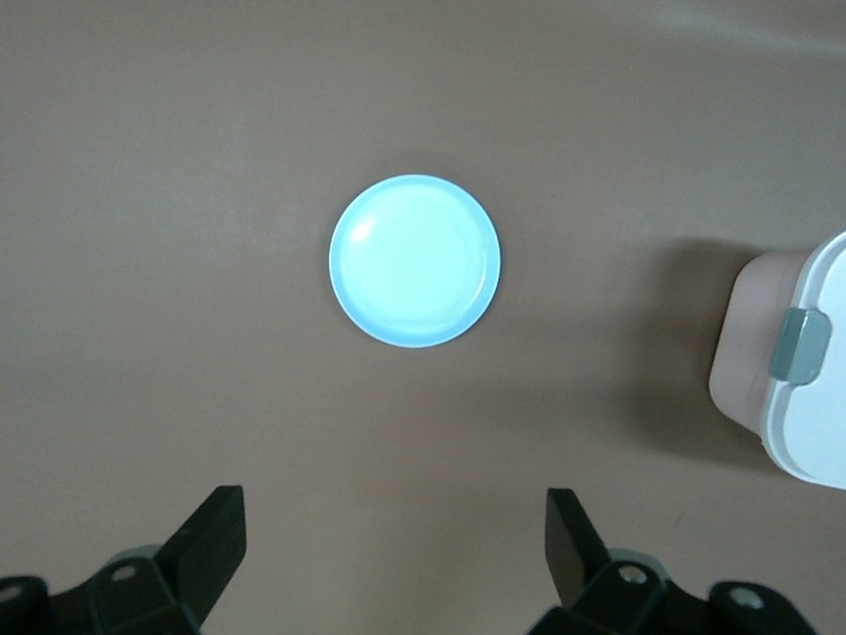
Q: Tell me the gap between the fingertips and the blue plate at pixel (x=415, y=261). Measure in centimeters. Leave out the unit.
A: 42.8
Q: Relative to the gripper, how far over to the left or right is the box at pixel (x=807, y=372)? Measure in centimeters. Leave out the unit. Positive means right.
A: 34.1
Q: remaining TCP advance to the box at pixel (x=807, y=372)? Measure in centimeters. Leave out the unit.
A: 28.0
